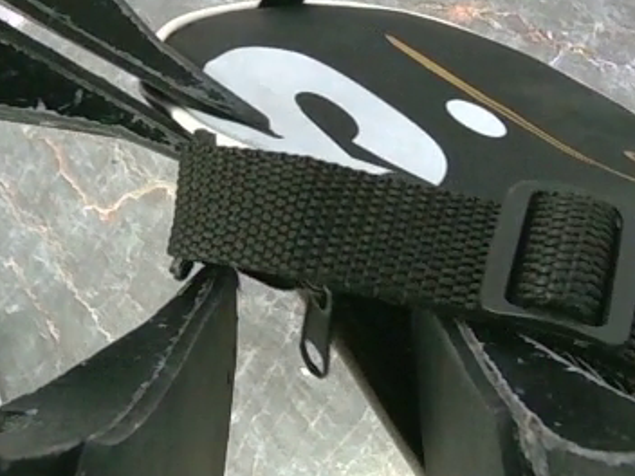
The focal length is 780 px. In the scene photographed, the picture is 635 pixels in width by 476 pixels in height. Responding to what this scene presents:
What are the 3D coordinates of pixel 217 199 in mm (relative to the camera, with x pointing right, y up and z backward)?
(-16, 6, -124)

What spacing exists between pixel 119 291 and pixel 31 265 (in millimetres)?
76

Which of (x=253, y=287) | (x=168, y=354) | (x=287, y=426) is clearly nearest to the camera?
(x=168, y=354)

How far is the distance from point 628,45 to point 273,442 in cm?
24.6

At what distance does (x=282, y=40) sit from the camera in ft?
0.765

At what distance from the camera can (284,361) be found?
1.245 feet

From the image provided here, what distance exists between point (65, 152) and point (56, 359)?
13.8 centimetres

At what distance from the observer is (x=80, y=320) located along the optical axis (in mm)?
448

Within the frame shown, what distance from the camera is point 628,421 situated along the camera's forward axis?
0.075 metres

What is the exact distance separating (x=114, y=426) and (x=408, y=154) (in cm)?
14.6

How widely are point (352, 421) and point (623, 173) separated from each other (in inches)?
6.63

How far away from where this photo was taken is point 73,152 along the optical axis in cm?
50.1

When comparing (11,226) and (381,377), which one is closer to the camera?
(381,377)

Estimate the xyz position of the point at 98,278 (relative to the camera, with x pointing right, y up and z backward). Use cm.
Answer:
(-12.6, -2.3, -45.3)

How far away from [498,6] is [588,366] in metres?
0.313

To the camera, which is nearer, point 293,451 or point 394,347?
point 394,347

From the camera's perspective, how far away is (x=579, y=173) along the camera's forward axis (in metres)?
0.234

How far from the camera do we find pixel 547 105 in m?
0.282

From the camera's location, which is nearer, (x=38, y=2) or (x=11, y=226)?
(x=38, y=2)

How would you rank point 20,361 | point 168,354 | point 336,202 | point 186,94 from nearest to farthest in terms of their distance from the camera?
1. point 168,354
2. point 336,202
3. point 186,94
4. point 20,361

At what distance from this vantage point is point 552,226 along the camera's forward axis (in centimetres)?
11.2

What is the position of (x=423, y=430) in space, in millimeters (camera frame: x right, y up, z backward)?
(16, -30, -123)

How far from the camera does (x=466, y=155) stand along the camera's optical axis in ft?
0.717
